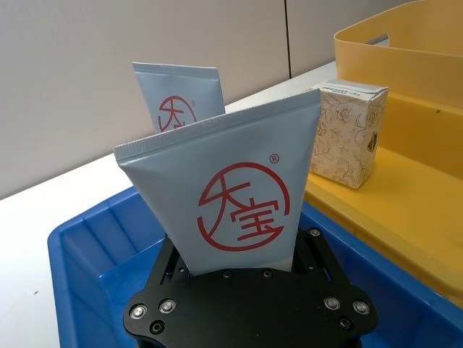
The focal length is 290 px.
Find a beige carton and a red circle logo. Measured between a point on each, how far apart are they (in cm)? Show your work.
Beige carton: pixel (352, 106), depth ≈ 24.7 cm
Red circle logo: pixel (243, 206), depth ≈ 10.4 cm
Difference in the image plane ≈ 12.4 cm
Depth difference = 24.7 - 10.4 = 14.3 cm
Straight-line distance = sqrt(difference in the image plane^2 + depth difference^2) = sqrt(12.4^2 + 14.3^2) = 18.9 cm
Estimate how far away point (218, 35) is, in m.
0.469
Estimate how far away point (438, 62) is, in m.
0.255
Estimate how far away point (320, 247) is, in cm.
13.8
